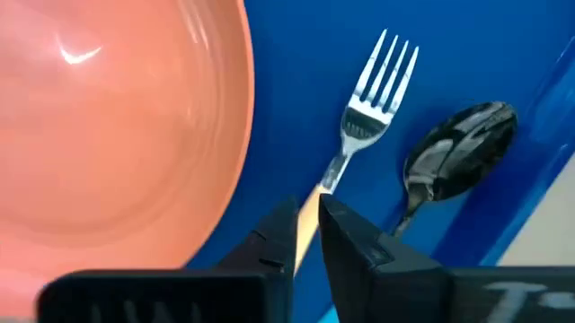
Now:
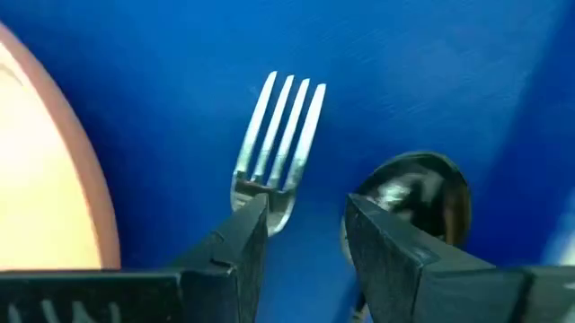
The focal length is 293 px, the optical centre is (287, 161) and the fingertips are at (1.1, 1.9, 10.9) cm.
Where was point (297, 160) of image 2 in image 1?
[395, 101]
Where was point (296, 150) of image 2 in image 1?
[395, 94]
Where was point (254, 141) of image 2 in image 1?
[367, 82]
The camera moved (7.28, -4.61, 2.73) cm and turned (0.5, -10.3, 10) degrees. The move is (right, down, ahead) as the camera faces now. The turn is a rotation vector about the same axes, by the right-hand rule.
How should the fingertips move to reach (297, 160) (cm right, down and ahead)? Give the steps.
Same point in image 1: (395, 101)
Lens distortion: small
Without the rotation = (395, 101) rotated by (-0.5, 10.3, -10) degrees = (446, 75)
Parallax in x = 446 - 297 = 149 px
Pixels from centre = 446 - 287 = 159 px
Depth = (focal length * move right - pixels from centre * move ahead) / parallax = (293 * 7.28 - 159 * 2.73) / 149 = (2133.04 - 434.07) / 149 = 1698.97 / 149 = 11.4 cm
Right of the camera = (x - centre x) * depth / focal length = (297 - 287) * 11.4 / 293 = 0.4 cm
Down from the camera = (y - centre y) * depth / focal length = (160 - 161) * 11.4 / 293 = 0.0 cm
Offset = (right, down, depth) - fingertips = (0.4, 0.0, 11.4) - (1.1, 1.9, 10.9) = (-0.7, -1.9, 0.5) cm
Would closing now pinch that exact spot? maybe
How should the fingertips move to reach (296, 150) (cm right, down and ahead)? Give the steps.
Same point in image 1: (395, 94)
Lens distortion: small
Without the rotation = (395, 94) rotated by (-0.5, 10.3, -10) degrees = (444, 67)
Parallax in x = 444 - 296 = 148 px
Pixels from centre = 444 - 287 = 157 px
Depth = (focal length * move right - pixels from centre * move ahead) / parallax = (293 * 7.28 - 157 * 2.73) / 148 = (2133.04 - 428.61) / 148 = 1704.43 / 148 = 11.5 cm
Right of the camera = (x - centre x) * depth / focal length = (296 - 287) * 11.5 / 293 = 0.4 cm
Down from the camera = (y - centre y) * depth / focal length = (150 - 161) * 11.5 / 293 = -0.4 cm
Offset = (right, down, depth) - fingertips = (0.4, -0.4, 11.5) - (1.1, 1.9, 10.9) = (-0.7, -2.3, 0.6) cm
Would closing now pinch that exact spot? no
